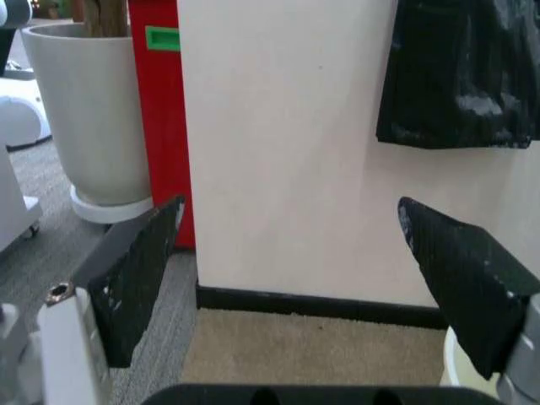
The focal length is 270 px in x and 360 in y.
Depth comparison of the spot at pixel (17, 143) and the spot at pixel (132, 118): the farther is the spot at pixel (17, 143).
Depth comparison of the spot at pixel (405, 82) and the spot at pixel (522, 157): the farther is the spot at pixel (522, 157).
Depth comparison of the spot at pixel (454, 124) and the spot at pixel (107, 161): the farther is the spot at pixel (107, 161).
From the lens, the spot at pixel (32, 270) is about 84 centimeters away.
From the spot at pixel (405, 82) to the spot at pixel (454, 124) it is 11 centimeters.
